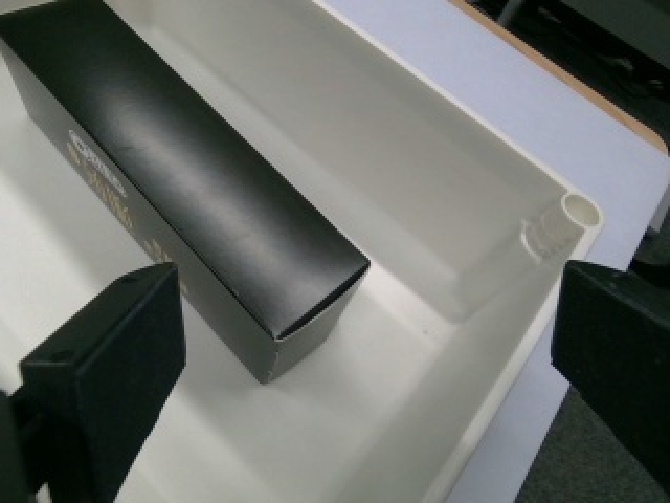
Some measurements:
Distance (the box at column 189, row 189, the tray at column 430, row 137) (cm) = 11.2
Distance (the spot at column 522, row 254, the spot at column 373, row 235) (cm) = 7.9
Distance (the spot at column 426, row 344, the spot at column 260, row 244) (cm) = 10.6
